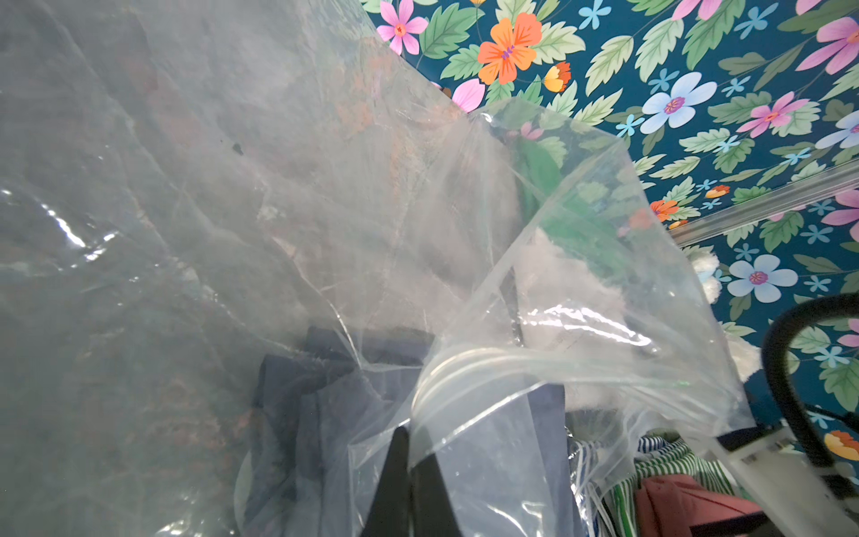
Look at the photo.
1. How deep is the vacuum bag at (233, 210) relative to the fingertips, in the gripper's pointing direction?
11cm
2. Horizontal alignment with the vacuum bag at (233, 210) requires moving which way, left or right?
Left
3. Is the vacuum bag at (233, 210) higher or lower than the gripper's aim point in the wrist camera, and by what distance?
4cm up
